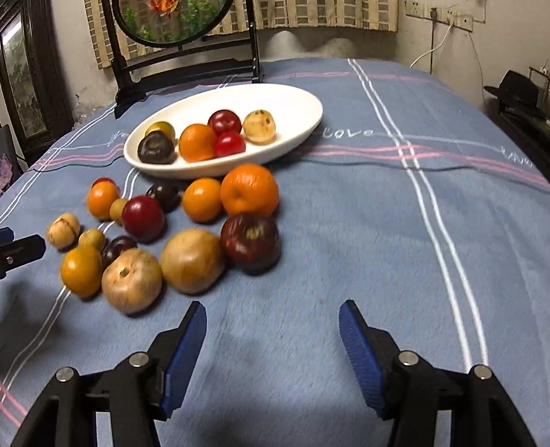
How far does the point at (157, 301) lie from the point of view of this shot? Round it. 17 centimetres
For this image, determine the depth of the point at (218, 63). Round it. 53 centimetres
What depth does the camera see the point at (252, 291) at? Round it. 17 centimetres
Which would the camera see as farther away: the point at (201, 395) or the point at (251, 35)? The point at (251, 35)
